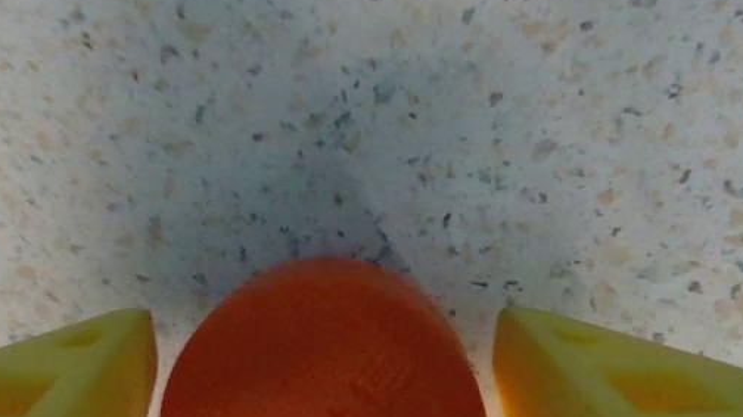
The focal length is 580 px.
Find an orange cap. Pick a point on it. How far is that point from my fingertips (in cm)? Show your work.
Where the fingertips would meet: at (324, 339), depth ≈ 9.3 cm
Orange cap: at (322, 370), depth ≈ 8.5 cm
Forward = object depth - fingertip depth = 8.5 - 9.3 = -0.8 cm
Right of the fingertips ≈ -0.1 cm
Down from the fingertips ≈ 0.2 cm
Straight-line distance = √(forward² + right² + down²) = √((-0.8)² + (-0.1)² + 0.2²) = 0.8 cm
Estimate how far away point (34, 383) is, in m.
0.070
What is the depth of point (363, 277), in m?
0.092
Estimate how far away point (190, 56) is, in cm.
10.7
